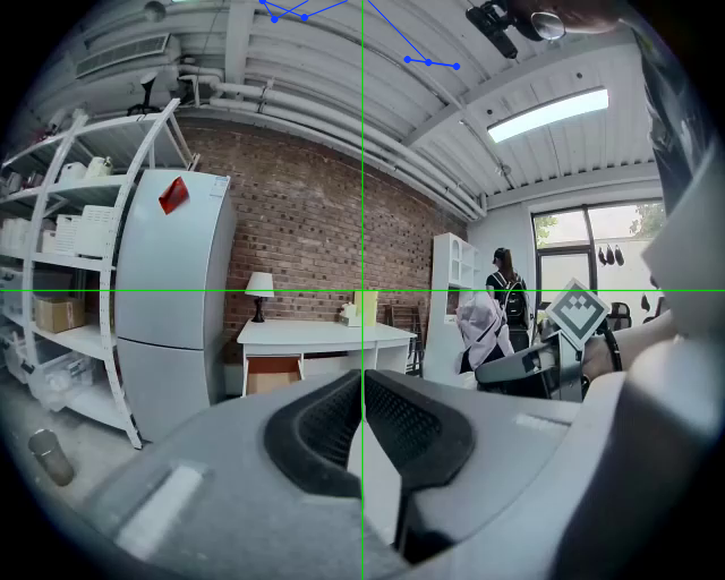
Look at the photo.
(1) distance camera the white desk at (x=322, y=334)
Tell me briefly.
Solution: Roughly 1.08 m from the viewpoint.
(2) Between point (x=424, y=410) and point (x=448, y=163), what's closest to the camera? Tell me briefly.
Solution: Point (x=424, y=410) is closer.
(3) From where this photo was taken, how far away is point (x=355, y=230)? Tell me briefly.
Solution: Around 1.70 m.
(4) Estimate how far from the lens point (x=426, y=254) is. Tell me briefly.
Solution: 2.26 m, roughly.
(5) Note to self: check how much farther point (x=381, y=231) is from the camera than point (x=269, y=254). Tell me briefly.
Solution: Just about 0.57 m.
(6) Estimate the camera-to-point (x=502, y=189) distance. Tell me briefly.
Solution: 2.25 m or so.
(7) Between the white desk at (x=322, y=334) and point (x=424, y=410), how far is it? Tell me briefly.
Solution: Best guess: 1.09 m.
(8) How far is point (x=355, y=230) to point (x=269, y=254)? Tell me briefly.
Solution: Close to 0.86 m.
